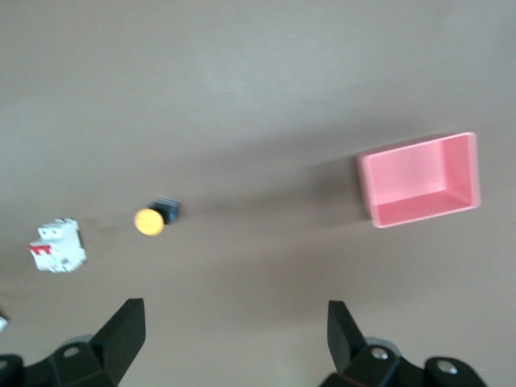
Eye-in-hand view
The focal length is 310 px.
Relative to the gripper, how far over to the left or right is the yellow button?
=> 14.5 centimeters left.
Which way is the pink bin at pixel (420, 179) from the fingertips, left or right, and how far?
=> 27.0 centimeters right.
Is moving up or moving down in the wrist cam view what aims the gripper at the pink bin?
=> Up.
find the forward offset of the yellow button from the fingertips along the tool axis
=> Approx. 28.4 centimeters.
